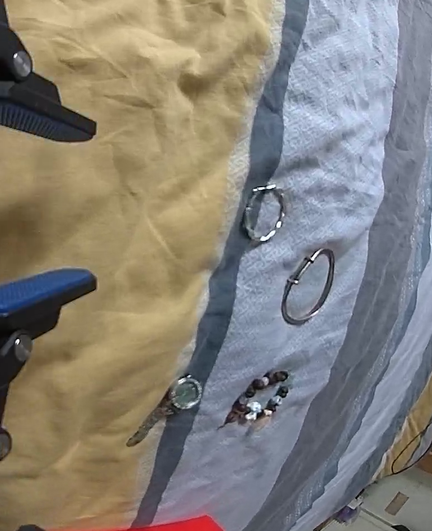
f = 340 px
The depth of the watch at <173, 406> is 9.1 inches.
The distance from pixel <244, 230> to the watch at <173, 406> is 5.2 inches.
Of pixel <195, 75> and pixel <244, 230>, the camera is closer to pixel <195, 75>.
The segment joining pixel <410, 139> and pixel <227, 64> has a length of 12.6 inches.
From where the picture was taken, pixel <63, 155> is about 5.4 inches away.
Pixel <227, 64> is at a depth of 6.9 inches.
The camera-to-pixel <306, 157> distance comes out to 9.4 inches.
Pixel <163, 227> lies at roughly 7.2 inches from the camera.
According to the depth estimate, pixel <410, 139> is 14.7 inches from the camera.
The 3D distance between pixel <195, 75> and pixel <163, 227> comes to 3.4 inches.
